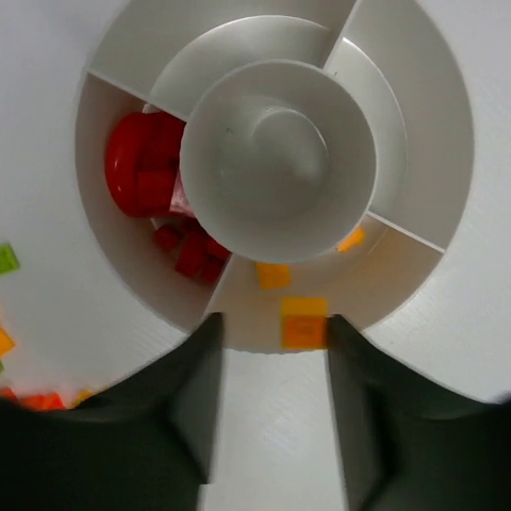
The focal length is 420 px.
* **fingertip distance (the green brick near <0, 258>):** 19 cm.
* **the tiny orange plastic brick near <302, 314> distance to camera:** 14 cm.
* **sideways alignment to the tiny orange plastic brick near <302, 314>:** Right: 1 cm.
